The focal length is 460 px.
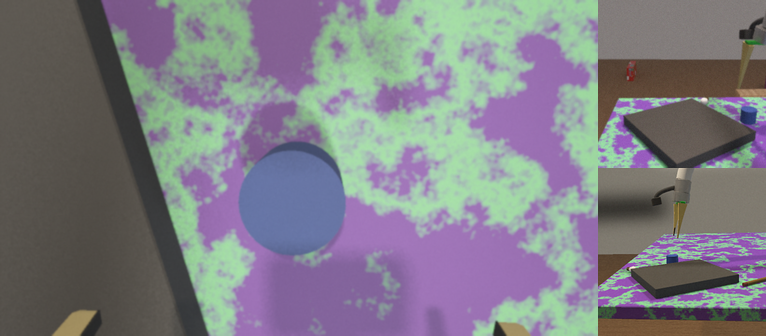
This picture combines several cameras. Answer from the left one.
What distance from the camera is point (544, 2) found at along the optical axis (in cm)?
18.3

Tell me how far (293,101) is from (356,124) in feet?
0.094

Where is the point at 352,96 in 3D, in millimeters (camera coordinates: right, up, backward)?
(23, 30, -193)

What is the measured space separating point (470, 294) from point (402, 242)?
3.8cm

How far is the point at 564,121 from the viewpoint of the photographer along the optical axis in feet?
0.622

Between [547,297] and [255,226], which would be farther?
[547,297]

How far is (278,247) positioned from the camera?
171 millimetres

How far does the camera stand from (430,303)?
20.6cm

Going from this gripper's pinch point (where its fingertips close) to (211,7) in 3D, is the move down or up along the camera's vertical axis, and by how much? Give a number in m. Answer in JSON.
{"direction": "up", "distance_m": 0.104}

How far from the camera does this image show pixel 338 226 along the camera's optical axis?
168mm

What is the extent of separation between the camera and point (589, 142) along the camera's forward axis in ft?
0.624

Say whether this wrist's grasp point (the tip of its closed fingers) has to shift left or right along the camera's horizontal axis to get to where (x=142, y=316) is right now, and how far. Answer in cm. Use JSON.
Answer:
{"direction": "left", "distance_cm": 6.4}

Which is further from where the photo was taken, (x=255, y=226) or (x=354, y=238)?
(x=354, y=238)

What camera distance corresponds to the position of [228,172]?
201mm

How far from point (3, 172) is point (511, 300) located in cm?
22.1

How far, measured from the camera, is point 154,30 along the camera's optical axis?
0.635 feet

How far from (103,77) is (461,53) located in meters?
0.143

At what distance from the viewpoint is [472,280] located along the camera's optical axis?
0.203 m

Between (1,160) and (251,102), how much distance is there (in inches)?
4.01

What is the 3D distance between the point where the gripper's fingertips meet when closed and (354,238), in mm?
96

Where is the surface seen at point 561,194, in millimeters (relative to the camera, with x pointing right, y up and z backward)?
(112, -11, -194)

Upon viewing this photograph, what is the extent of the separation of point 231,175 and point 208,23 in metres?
0.065

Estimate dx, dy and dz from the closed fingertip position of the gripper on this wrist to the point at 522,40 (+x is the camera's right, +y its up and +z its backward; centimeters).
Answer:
(9.1, 8.9, -7.6)

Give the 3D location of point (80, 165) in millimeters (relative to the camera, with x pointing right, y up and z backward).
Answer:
(-86, 1, -180)
